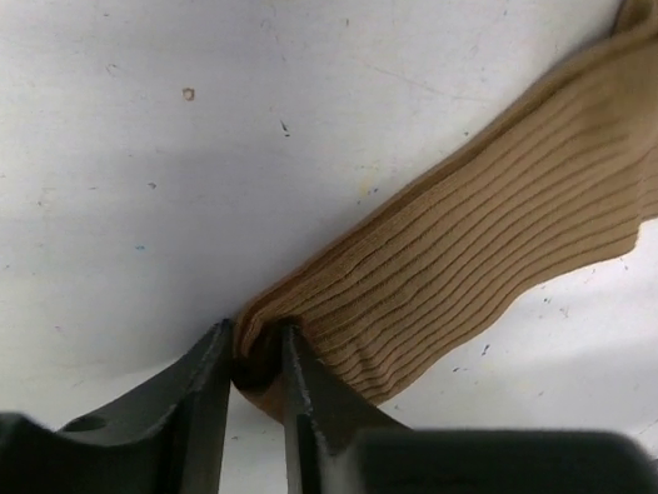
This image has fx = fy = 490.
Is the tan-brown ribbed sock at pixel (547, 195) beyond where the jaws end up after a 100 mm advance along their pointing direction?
No.

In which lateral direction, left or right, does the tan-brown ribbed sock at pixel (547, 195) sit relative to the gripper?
I'm going with right.

